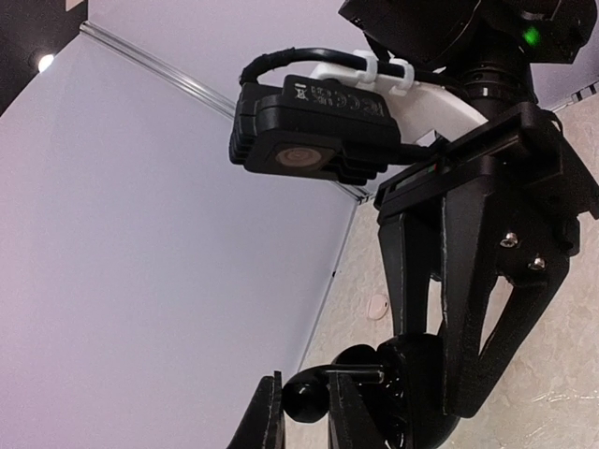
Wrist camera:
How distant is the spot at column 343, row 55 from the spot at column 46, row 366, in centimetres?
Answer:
74.2
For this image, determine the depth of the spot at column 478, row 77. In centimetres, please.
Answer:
13.7
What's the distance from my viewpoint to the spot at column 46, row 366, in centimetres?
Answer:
48.8
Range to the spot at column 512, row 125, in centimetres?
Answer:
9.6
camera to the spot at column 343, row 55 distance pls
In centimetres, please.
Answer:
9.7
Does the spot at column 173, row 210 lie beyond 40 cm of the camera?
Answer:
yes
